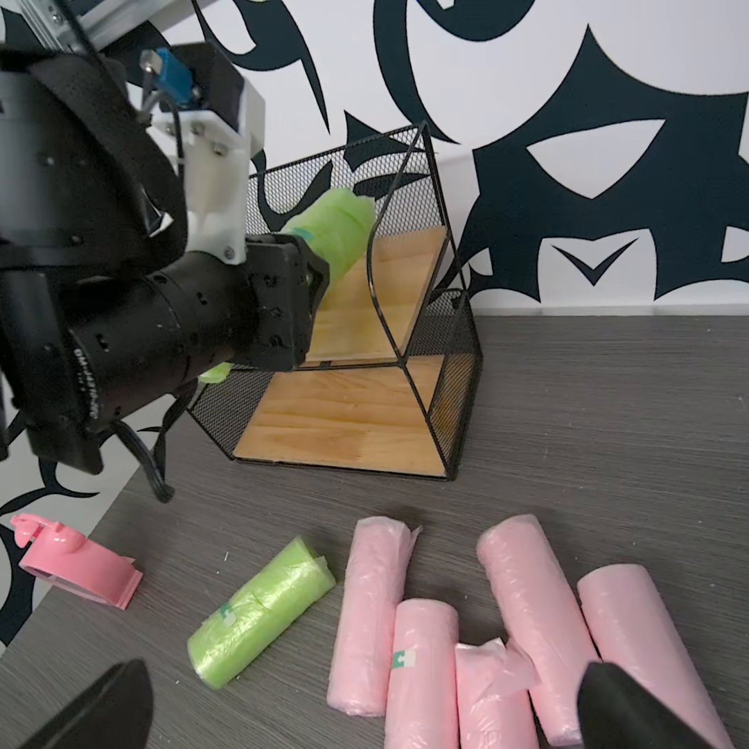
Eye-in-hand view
- From the camera's perspective, is 'to the right of the labelled pink roll located at (533, 593)' a wrong description of where the lime-green roll located at (293, 581) is?
- Yes
- Someone told to hand over the left one of the labelled pink roll located at (533, 593) and the lime-green roll located at (293, 581), as seen in this photo, gives the labelled pink roll located at (533, 593). Was that wrong?
- Yes
